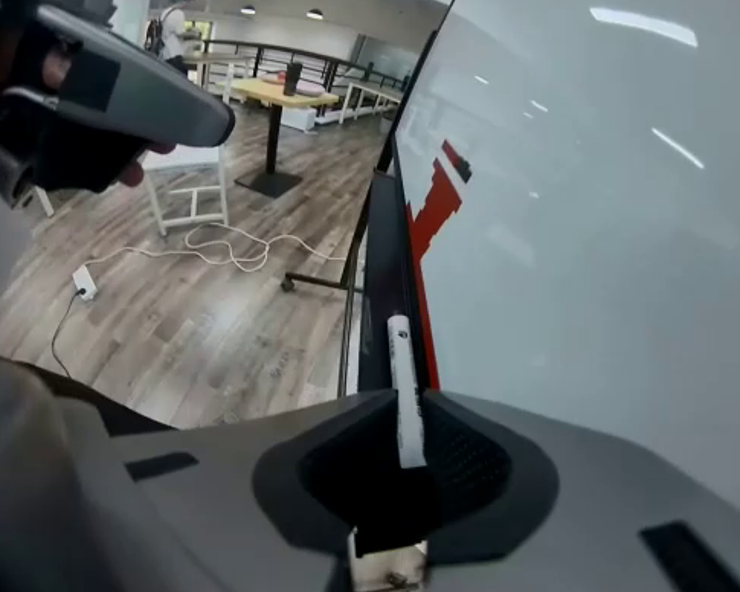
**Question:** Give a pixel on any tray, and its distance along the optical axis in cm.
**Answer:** (379, 255), 24.3 cm

